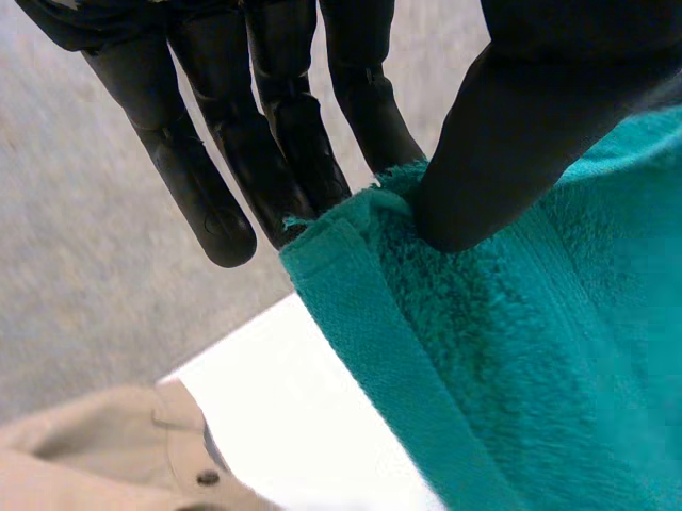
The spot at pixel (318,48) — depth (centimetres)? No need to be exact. Along the camera's viewing axis, the spot at pixel (318,48) is 72 cm out.
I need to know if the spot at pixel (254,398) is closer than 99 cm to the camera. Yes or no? yes
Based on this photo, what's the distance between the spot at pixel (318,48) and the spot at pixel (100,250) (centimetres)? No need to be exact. Measured in 3D, the distance from the spot at pixel (318,48) to the spot at pixel (100,250) is 48 cm.
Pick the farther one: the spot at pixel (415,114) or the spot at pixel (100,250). Comparing the spot at pixel (100,250) and the spot at pixel (415,114), the more distant object is the spot at pixel (415,114).
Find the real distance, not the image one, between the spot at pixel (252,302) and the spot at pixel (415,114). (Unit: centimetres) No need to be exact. The spot at pixel (415,114) lies at a distance from the spot at pixel (252,302) of about 49 cm.
